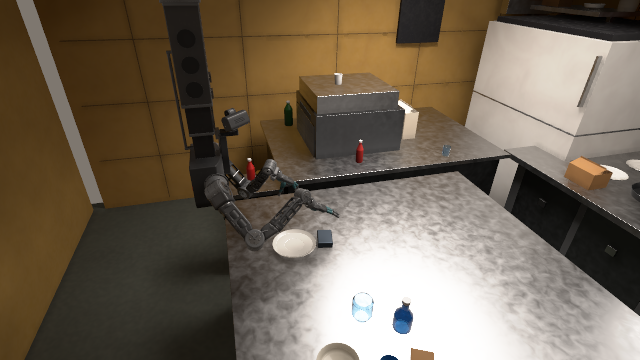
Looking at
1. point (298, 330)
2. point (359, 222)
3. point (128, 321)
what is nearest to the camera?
point (298, 330)

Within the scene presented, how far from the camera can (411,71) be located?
4.254m

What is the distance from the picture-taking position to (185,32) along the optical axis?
64.24 inches

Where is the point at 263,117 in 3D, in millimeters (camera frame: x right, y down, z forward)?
(-639, -707, 4041)

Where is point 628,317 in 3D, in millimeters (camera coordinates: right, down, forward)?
(1489, 664, 1724)

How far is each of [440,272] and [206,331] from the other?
1811mm

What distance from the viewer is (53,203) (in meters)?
3.162

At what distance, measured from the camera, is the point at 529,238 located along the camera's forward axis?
223.1cm

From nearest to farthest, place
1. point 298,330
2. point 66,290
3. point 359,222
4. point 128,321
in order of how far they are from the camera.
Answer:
1. point 298,330
2. point 359,222
3. point 128,321
4. point 66,290

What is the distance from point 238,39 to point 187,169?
5.113ft

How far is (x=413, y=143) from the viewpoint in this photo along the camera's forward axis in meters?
3.428

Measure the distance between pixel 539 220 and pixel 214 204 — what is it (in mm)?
2878

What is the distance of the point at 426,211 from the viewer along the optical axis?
97.15 inches

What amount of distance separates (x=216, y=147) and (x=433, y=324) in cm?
149.1

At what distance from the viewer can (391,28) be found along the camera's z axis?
3.936 meters

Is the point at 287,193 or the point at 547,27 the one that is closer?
the point at 287,193

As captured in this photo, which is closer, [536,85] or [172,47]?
[172,47]

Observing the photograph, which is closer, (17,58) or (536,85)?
(17,58)

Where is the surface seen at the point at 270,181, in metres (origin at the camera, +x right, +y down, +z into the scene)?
(-0.411, 0.012, 2.963)

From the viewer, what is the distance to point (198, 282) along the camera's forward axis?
123.26 inches

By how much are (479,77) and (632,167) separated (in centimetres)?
167.6

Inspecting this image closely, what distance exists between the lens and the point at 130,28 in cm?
327.3

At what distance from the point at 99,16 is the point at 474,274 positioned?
364.0 cm
